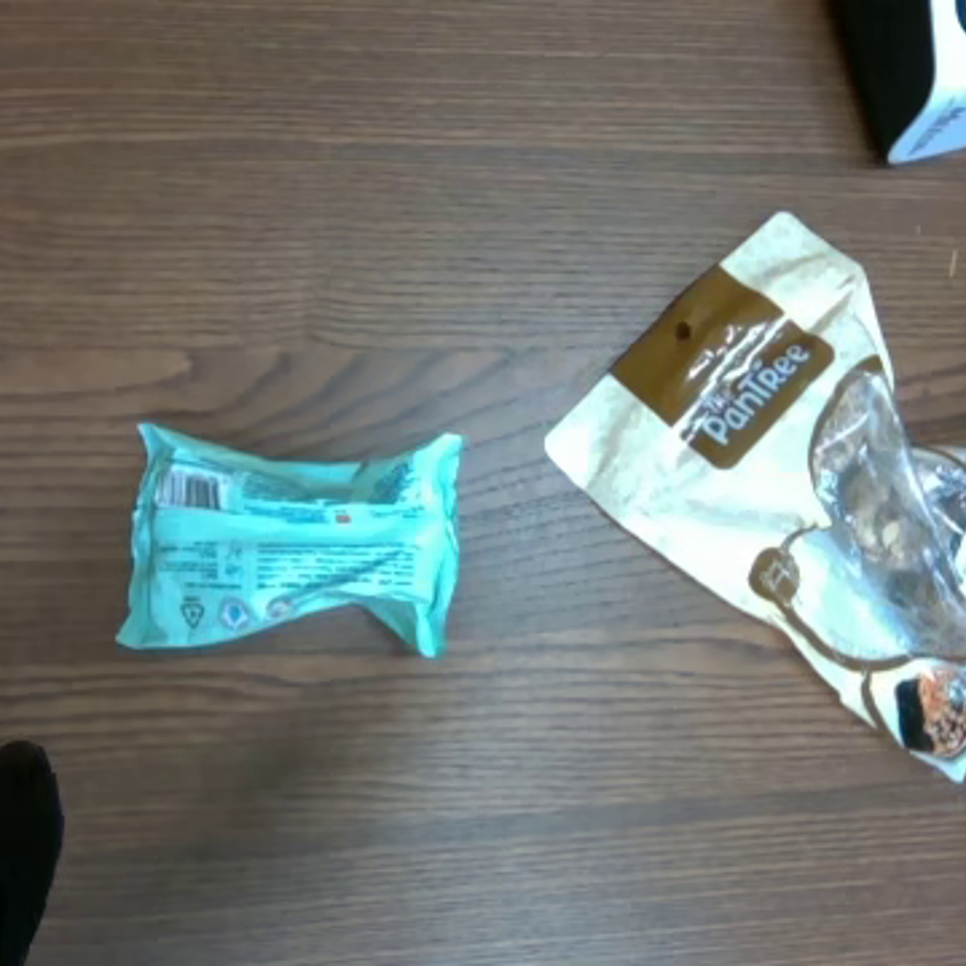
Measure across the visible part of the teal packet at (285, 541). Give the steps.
True size ≈ 12.2 cm
Endpoints: (133, 536), (458, 547)
Size in pixels = √((458 - 133)² + (547 - 536)²) = 325 px
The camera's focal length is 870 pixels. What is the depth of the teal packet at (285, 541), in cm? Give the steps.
Depth = focal length · true size / size in pixels = 870 · 12.2 / 325 = 32.7 cm
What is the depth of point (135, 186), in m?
0.352
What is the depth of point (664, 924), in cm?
36.3
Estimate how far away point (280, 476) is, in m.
0.341
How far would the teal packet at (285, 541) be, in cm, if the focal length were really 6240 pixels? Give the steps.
Depth = focal length · true size / size in pixels = 6240 · 12.2 / 325 = 234.2 cm
